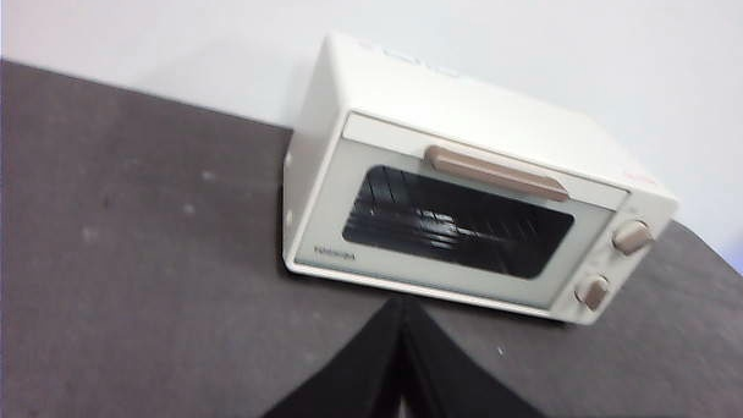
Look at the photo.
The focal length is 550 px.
What is the current distance between the fingertips and the handle near <457, 165>?
A: 576 mm
B: 969 mm
C: 203 mm
D: 342 mm
Answer:
D
